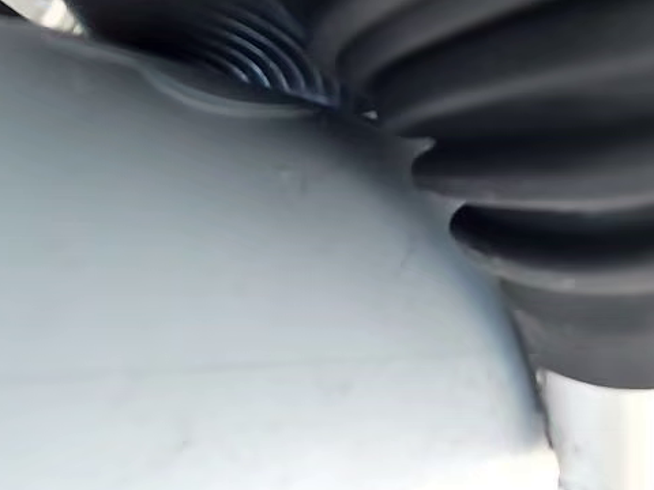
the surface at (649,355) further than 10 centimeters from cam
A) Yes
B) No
B
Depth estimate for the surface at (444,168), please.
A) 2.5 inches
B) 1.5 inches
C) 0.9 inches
A
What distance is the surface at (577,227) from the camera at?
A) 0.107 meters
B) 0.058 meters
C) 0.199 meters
B
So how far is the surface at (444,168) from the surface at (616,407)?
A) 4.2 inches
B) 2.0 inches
B
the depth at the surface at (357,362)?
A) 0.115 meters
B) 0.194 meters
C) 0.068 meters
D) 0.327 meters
C
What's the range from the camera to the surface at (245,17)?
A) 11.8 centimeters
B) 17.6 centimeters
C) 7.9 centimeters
C
